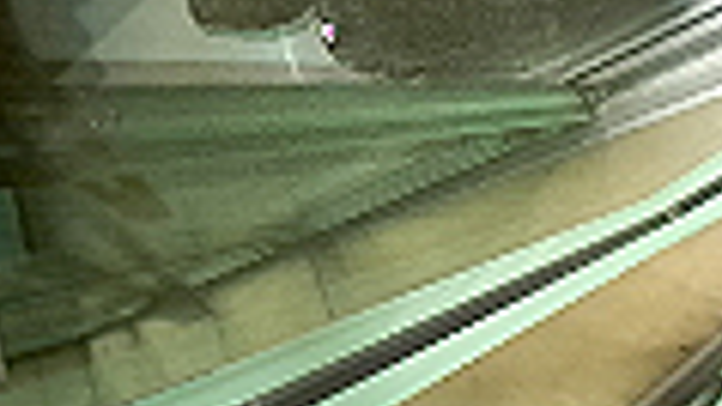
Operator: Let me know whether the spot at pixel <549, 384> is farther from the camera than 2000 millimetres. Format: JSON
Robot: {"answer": false}
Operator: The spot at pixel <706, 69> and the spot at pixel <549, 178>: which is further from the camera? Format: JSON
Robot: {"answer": "spot at pixel <549, 178>"}
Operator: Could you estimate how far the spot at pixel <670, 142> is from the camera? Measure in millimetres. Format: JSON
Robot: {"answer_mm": 964}
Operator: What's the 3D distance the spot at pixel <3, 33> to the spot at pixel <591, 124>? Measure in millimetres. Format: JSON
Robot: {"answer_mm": 1028}
